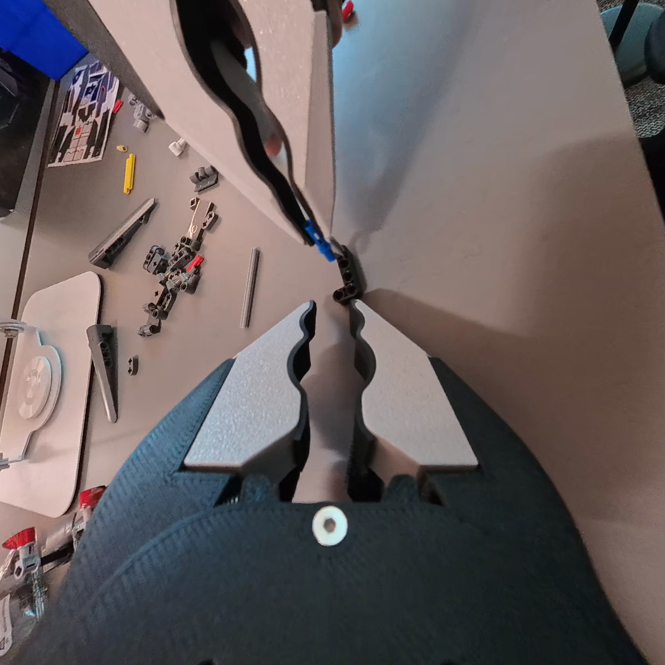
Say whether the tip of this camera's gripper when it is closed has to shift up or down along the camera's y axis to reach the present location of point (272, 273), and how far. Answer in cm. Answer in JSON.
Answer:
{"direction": "up", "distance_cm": 2.3}

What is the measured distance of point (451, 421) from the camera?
0.072 m

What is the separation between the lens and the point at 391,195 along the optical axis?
15.6 centimetres

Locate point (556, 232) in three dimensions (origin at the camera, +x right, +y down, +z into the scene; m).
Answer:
(0.095, -0.043, 0.119)

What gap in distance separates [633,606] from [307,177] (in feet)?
0.599

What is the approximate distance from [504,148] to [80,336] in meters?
0.367

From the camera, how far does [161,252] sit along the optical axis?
238mm

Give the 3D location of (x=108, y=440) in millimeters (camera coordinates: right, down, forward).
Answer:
(-186, 90, 232)

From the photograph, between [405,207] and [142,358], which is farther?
[142,358]

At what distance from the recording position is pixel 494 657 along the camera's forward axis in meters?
0.037

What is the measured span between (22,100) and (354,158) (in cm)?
60.4

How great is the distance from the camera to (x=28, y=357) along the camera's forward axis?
308mm

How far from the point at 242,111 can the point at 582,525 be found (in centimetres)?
19.1

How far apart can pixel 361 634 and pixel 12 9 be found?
0.659m

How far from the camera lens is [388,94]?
0.548 feet

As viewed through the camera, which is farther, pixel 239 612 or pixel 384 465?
pixel 384 465

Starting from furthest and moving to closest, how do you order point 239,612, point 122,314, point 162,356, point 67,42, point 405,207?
point 67,42 → point 122,314 → point 162,356 → point 405,207 → point 239,612

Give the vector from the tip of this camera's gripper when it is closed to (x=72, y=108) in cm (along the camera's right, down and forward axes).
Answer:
(-36.0, -29.4, 23.4)

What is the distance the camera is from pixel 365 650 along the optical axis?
3.7cm

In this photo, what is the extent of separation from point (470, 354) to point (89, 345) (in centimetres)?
30.0

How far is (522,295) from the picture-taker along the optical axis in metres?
0.121

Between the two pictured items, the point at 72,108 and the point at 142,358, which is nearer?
the point at 142,358

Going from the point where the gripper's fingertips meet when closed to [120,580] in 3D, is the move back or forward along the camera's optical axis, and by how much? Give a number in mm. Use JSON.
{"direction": "back", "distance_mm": 108}

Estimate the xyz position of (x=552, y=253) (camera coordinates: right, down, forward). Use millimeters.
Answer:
(93, -34, 119)

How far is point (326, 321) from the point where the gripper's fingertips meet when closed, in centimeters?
1.4

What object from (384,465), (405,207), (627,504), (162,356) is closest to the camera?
(384,465)

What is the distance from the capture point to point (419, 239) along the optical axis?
14.5cm
